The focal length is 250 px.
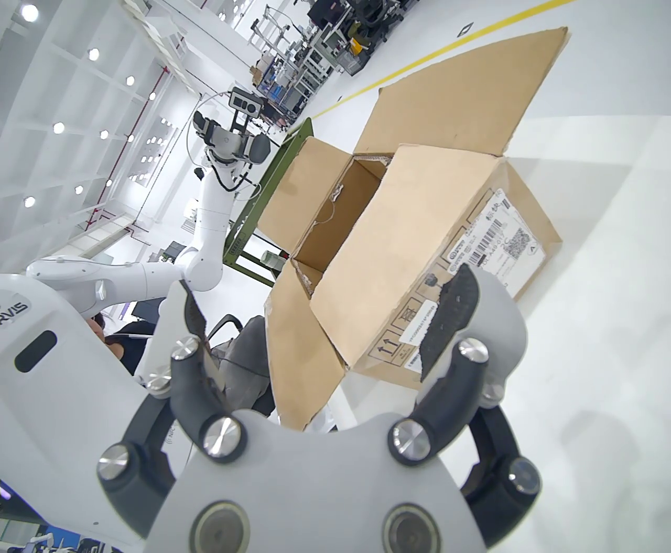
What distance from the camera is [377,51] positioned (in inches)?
145.29

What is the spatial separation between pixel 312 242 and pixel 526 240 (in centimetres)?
35.1

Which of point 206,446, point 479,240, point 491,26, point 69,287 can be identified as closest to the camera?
point 206,446

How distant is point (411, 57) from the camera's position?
252.6 centimetres

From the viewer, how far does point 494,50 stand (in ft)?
0.725

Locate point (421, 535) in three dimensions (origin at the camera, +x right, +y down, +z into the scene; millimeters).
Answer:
(19, 50, 42)

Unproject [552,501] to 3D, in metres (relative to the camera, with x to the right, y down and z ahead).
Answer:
(0.205, 0.208, 0.188)

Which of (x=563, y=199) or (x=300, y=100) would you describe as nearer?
(x=563, y=199)

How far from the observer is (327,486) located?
0.049 metres

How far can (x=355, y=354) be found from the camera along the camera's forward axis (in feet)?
0.793

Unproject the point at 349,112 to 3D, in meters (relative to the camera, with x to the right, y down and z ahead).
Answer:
(0.363, -2.123, 3.341)

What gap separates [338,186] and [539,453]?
0.459 m

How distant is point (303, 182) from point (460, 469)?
0.510 metres

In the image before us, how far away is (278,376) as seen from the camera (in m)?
0.347

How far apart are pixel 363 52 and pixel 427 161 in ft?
15.755

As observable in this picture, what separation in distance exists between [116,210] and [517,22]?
24.667ft

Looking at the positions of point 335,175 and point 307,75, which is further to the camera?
point 307,75

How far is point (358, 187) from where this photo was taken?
487 millimetres

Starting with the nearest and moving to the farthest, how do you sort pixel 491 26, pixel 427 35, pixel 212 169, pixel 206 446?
1. pixel 206 446
2. pixel 212 169
3. pixel 491 26
4. pixel 427 35

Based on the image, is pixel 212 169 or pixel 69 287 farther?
pixel 212 169

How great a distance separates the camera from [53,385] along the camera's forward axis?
287mm

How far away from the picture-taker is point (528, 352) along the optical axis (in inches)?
10.10

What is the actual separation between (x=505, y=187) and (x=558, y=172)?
191mm
